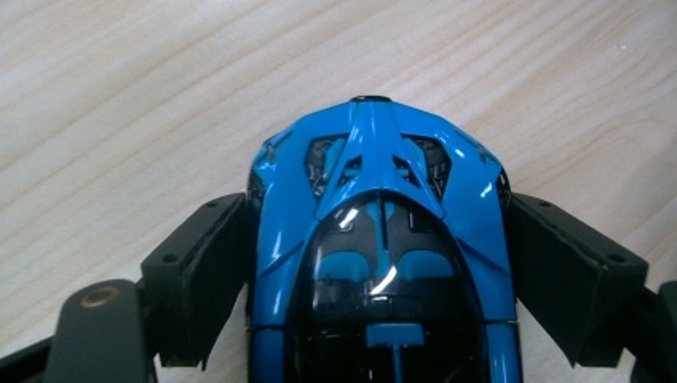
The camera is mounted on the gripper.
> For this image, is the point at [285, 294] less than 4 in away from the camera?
Yes
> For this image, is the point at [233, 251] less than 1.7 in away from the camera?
No
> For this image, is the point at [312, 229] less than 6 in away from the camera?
Yes
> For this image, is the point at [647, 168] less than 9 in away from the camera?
Yes
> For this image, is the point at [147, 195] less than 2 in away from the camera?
No
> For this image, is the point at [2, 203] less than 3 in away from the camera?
No
